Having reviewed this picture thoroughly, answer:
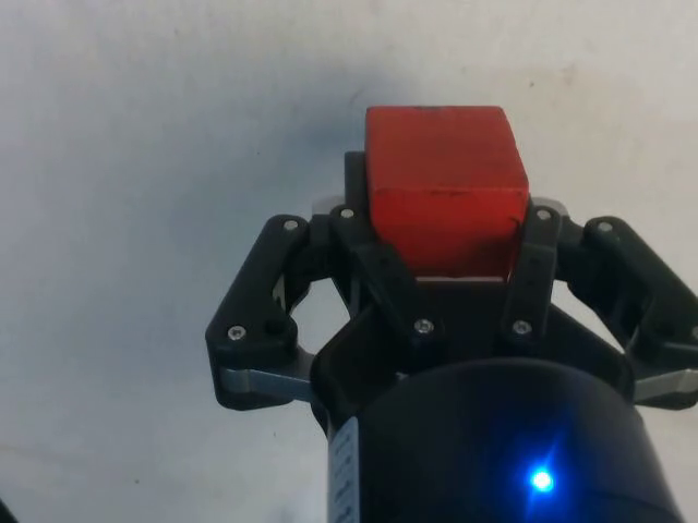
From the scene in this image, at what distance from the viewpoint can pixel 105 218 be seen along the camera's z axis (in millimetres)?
358

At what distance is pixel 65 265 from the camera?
38.1 cm

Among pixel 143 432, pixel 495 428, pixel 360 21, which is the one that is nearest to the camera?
pixel 495 428

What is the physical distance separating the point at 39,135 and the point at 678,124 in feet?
1.022

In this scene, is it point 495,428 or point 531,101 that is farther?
point 531,101

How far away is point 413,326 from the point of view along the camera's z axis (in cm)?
13.6

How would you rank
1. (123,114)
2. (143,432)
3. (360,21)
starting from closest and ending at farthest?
(360,21), (123,114), (143,432)

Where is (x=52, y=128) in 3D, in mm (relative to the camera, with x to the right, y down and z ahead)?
(-143, -70, 320)

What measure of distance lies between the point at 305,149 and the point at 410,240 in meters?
0.163

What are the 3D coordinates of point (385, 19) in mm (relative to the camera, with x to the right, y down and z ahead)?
(15, -110, 288)

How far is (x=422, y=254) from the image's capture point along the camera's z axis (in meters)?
0.185

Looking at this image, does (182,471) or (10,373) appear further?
(182,471)

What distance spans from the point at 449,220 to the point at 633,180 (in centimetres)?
21.5

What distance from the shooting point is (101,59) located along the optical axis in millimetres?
297

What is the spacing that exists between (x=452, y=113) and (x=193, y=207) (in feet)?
0.622

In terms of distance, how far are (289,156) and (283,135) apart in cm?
1.2

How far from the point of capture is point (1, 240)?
1.205 feet

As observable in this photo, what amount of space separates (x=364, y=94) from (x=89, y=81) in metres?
0.125

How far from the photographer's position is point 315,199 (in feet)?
1.160

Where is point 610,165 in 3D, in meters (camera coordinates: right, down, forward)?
(0.134, -0.056, 0.345)

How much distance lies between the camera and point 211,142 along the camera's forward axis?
328 millimetres

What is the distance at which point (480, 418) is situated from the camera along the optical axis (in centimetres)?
11.2

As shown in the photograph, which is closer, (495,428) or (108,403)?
(495,428)
